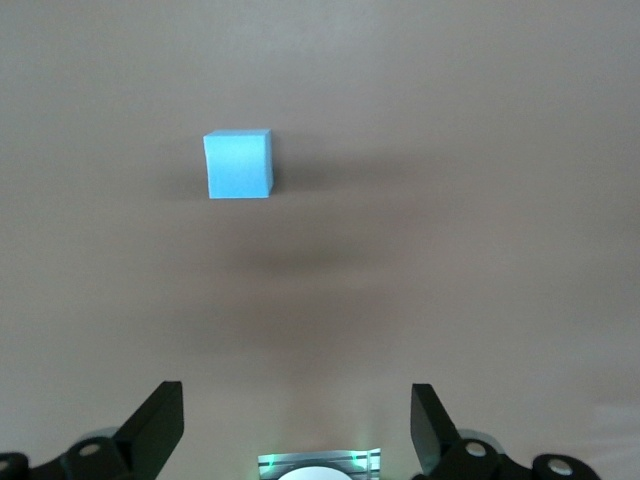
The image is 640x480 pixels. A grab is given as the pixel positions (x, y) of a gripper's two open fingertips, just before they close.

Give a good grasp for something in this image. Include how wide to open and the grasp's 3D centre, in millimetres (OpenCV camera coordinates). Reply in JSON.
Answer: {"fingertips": [[202, 163], [278, 162]], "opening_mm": 75, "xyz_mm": [-82, -81, 387]}

